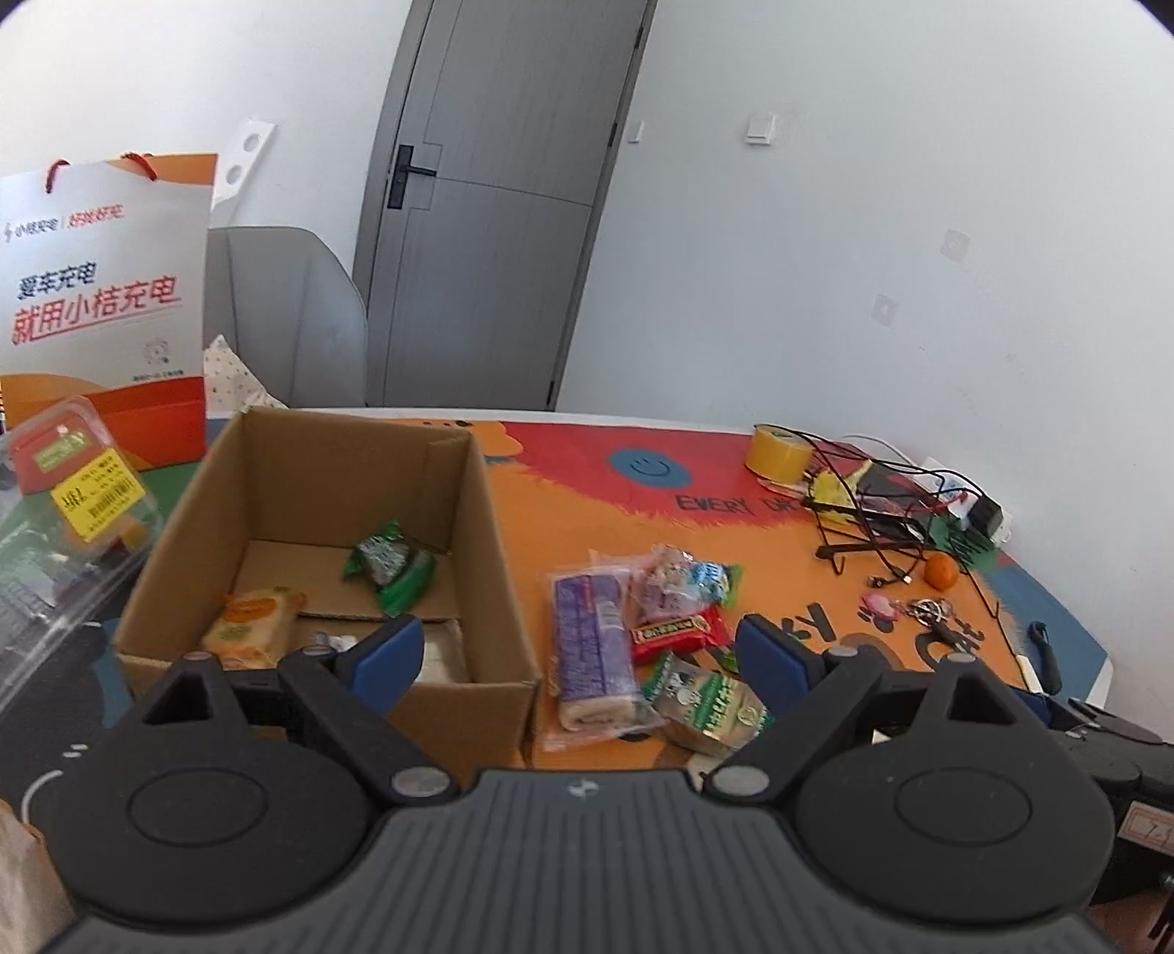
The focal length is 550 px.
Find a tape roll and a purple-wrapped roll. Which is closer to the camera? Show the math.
Tape roll: pixel (780, 455), depth: about 62.7 cm
Purple-wrapped roll: pixel (596, 680), depth: about 27.7 cm
Comparison: 27.7 < 62.7
Closer to the camera: purple-wrapped roll
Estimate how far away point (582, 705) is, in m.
0.268
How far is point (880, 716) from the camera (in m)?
0.086
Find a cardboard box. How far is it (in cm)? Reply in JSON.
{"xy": [283, 494], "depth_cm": 31.4}
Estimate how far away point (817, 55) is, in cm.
89.3
